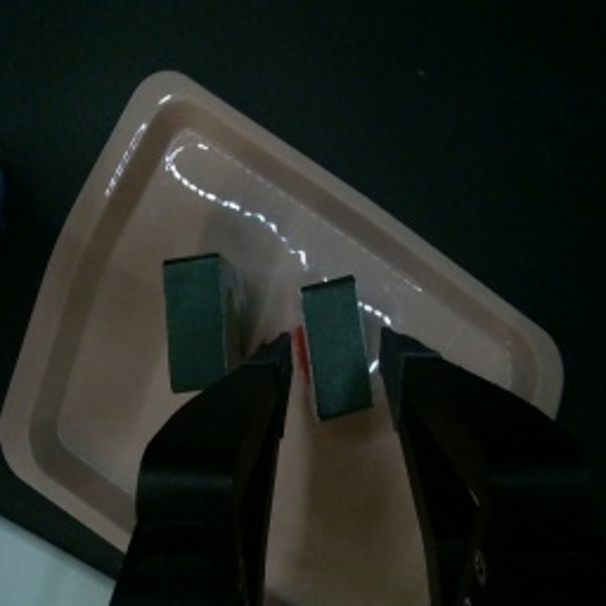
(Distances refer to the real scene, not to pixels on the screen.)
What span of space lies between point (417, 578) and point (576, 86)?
0.607ft

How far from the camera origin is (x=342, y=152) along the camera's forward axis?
0.168m

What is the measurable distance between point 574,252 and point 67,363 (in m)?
0.230

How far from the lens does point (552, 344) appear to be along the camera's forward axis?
0.522 ft

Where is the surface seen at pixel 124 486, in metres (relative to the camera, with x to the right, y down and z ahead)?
(-0.079, 0.059, 0.160)

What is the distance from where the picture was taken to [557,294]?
169mm

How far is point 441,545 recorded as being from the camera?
99 millimetres

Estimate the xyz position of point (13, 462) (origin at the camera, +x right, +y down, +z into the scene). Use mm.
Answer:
(-121, 49, 151)

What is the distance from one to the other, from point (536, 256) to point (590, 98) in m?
0.063

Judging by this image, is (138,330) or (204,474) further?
(138,330)

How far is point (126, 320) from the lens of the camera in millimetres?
162

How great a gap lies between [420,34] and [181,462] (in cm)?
17.2

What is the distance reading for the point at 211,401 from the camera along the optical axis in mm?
94

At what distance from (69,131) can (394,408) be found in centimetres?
16.5

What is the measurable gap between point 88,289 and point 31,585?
98 millimetres

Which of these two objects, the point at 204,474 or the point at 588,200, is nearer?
the point at 204,474

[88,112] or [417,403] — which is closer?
[417,403]

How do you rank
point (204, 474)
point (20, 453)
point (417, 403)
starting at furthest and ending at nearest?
point (20, 453), point (417, 403), point (204, 474)

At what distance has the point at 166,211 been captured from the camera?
0.538ft

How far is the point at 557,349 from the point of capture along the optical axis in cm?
15.9

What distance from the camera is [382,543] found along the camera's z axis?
163 millimetres

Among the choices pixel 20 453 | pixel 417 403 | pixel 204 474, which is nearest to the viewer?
pixel 204 474

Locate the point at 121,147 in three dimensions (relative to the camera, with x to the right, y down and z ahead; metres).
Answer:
(-0.078, -0.050, 0.156)
